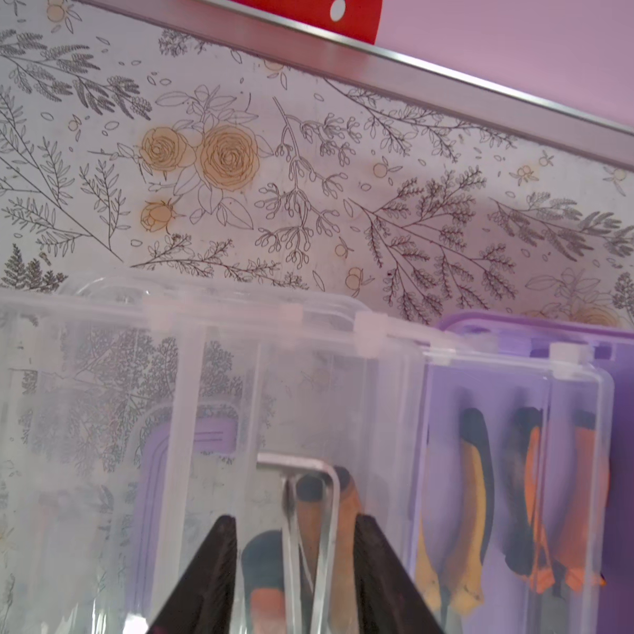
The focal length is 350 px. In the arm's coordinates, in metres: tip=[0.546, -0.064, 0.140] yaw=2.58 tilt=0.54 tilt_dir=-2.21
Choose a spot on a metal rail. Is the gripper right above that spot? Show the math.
Metal rail: pixel (518, 104)
Spot straight below the gripper: (283, 435)
Error right in the image: about 0.161 m
Error up in the image: about 0.205 m
Image right, in the arm's axes = (cos(yaw), sin(yaw)) = (cos(2.58), sin(2.58)) = (-0.846, 0.533)
Image up, in the arm's axes = (-sin(yaw), cos(yaw)) = (-0.533, -0.846)
Move = error right * image right + error up * image up = 0.161 * (-0.846, 0.533) + 0.205 * (-0.533, -0.846) = (-0.245, -0.088) m
Goal = tip + move = (0.546, -0.064) + (-0.245, -0.088) = (0.301, -0.152) m
Distance to move = sqrt((-0.245)^2 + (-0.088)^2) = 0.260 m
Lined up (within 0.02 m)? 0.260 >= 0.02, so no
